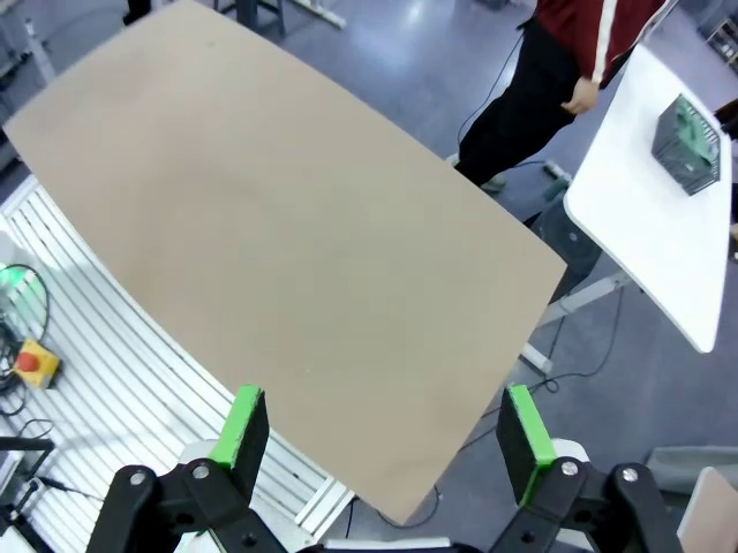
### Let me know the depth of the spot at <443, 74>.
2169 mm.

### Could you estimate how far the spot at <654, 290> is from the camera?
850 mm.

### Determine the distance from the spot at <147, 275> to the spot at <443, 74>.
2101 mm.

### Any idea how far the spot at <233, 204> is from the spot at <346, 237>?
210 mm.

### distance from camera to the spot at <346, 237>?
723 mm.

